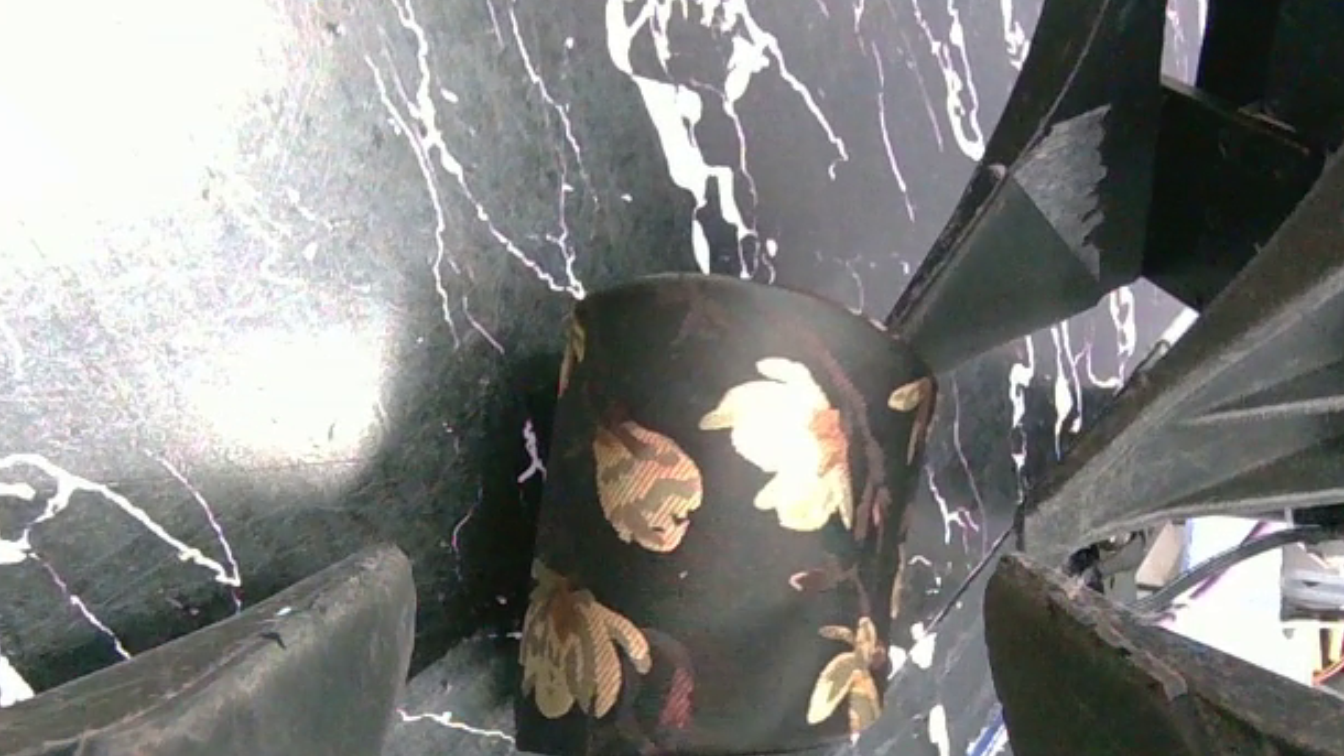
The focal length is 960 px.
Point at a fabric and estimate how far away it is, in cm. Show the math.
Location: (745, 408)
Opposite edges: (690, 754), (764, 286)
Apparent size = sqrt((764 - 690)**2 + (754 - 286)**2) = 474 px
Physical size ~ 7.7 cm
Distance from the camera = focal length * physical size / apparent size = 960 * 7.7 / 474 = 15.6 cm
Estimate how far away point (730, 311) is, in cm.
15.8
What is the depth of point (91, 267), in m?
0.136
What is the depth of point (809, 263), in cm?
26.1
